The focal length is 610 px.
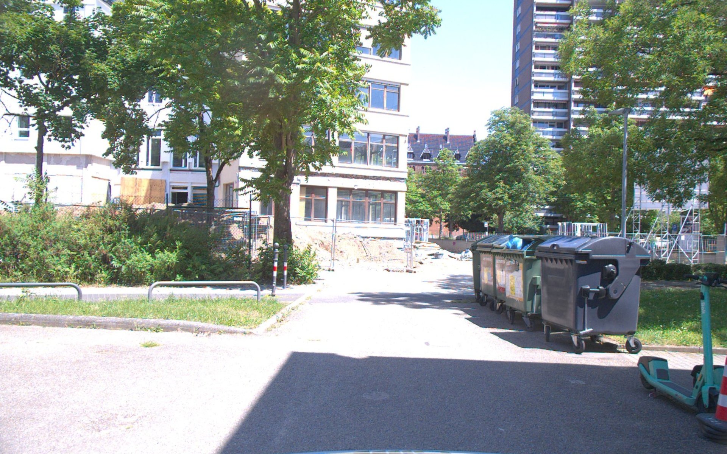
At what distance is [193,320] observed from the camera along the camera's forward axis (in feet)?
29.2

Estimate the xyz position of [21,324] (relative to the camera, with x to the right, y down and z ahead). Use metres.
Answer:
(-4.76, 1.32, 8.37)

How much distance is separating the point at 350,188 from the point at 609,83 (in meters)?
29.5

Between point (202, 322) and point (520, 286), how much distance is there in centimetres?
493

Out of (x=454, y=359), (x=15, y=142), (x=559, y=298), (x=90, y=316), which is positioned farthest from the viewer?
(x=15, y=142)

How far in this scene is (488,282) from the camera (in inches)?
503

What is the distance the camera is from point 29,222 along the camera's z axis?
1395 centimetres

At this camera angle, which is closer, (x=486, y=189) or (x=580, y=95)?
(x=580, y=95)

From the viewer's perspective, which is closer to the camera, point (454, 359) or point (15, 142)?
point (454, 359)

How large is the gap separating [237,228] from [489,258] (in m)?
18.5

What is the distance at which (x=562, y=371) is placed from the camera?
23.1ft

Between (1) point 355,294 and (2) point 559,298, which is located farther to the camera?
(1) point 355,294

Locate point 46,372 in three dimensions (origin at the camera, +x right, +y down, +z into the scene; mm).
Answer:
(-3352, 1473, 6334)

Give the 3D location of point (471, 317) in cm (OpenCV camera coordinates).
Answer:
(197, 172, 1175)

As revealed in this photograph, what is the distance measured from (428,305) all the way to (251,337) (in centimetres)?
608

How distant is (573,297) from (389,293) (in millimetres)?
9018

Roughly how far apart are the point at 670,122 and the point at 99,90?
16.9 metres

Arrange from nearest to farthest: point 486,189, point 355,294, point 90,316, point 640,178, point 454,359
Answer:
1. point 454,359
2. point 90,316
3. point 355,294
4. point 640,178
5. point 486,189

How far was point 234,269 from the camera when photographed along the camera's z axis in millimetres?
16307

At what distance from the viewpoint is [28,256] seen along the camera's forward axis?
13.5 m

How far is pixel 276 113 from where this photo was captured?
13767 mm

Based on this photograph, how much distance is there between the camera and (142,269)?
14.1 m

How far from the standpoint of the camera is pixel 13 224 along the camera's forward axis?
532 inches
